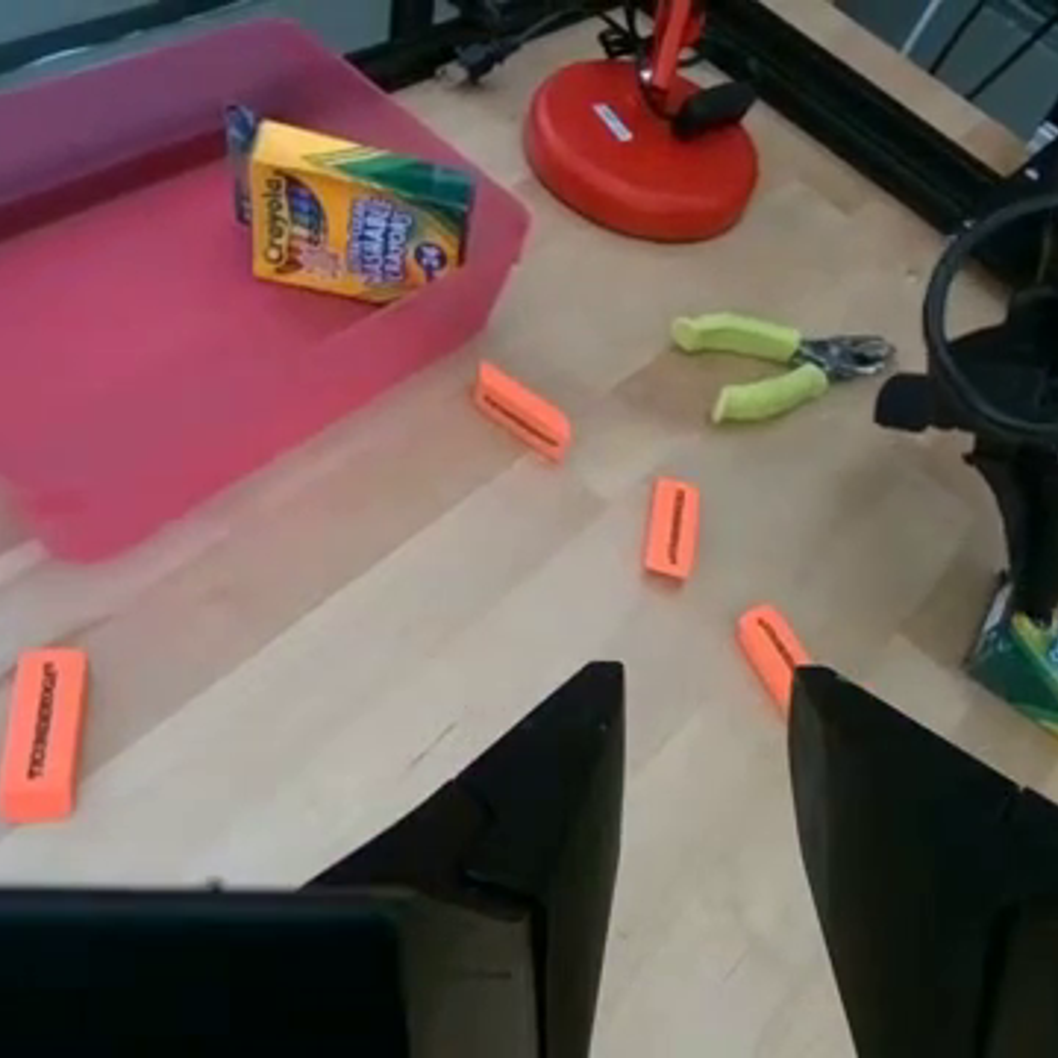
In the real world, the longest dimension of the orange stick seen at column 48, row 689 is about 5.9 cm.
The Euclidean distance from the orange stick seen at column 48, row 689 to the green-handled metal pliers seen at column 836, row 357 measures 41.7 cm.
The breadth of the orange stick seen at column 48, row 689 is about 2.4 cm.
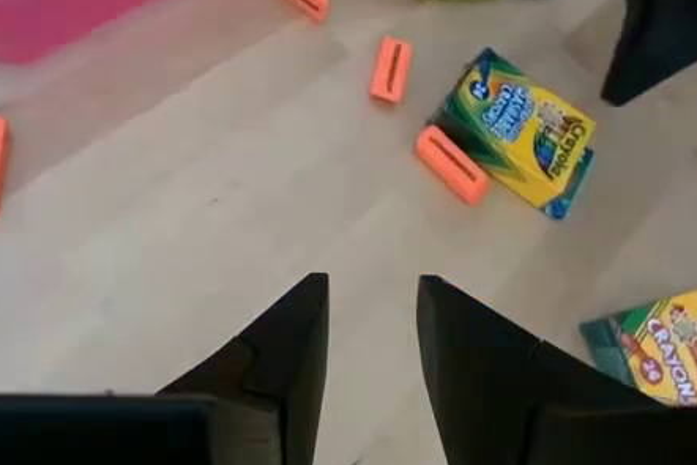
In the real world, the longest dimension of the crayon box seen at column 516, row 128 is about 11.0 cm.
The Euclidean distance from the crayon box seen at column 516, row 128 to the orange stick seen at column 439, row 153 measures 5.4 cm.
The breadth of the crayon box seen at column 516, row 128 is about 7.0 cm.
